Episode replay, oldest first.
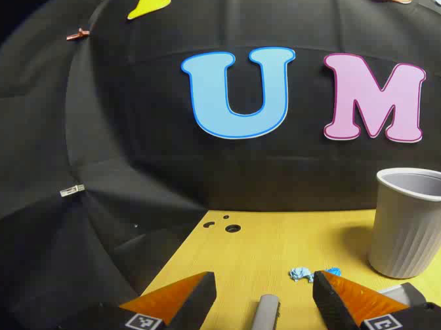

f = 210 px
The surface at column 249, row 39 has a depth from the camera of 53.4 cm.
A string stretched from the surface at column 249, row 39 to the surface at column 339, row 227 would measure 74.7 cm.
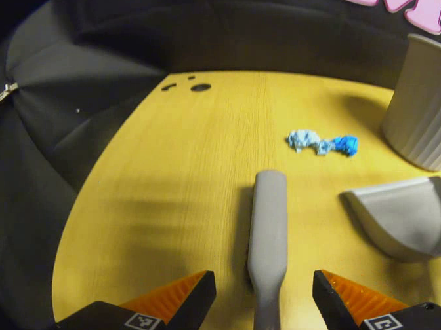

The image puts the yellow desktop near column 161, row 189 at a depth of 29.0 cm.
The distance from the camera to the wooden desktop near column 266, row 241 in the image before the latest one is 57.4 cm.
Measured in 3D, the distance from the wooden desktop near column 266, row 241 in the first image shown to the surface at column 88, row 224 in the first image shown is 62.7 cm.
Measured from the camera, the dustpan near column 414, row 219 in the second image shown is 19.4 cm away.
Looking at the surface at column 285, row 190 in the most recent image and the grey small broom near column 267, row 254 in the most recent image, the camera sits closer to the grey small broom near column 267, row 254 in the most recent image.
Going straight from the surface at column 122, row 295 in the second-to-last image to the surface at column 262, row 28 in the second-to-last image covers 120.5 cm.
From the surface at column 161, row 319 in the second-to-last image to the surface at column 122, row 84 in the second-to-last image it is 80.6 cm.
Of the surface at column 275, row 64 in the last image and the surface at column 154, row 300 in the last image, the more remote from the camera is the surface at column 275, row 64 in the last image.
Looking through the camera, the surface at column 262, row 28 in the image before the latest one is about 51.2 cm away.
